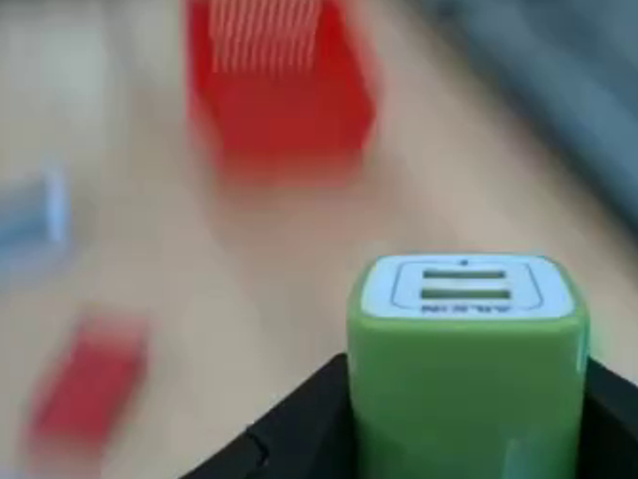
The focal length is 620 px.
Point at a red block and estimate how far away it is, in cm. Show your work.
Location: (94, 380)
Edges: (56, 451), (128, 318)
Size in pixels = √((128 - 56)² + (451 - 318)²) = 151 px
True size ≈ 8.1 cm
Distance from the camera = focal length × true size / size in pixels = 620 × 8.1 / 151 = 33.3 cm
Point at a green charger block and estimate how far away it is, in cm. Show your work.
Location: (468, 323)
Edges: (356, 413), (579, 413)
Size in pixels = 579 - 356 = 223 px
True size ≈ 3.0 cm
Distance from the camera = focal length × true size / size in pixels = 620 × 3.0 / 223 = 8.3 cm
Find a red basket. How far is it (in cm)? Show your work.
Location: (281, 100)
Edges: (190, 66), (358, 59)
Size in pixels = √((358 - 190)² + (66 - 59)²) = 168 px
True size ≈ 12.5 cm
Distance from the camera = focal length × true size / size in pixels = 620 × 12.5 / 168 = 46.1 cm
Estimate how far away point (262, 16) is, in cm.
45.3
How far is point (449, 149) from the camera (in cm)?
48.3
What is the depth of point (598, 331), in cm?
39.8
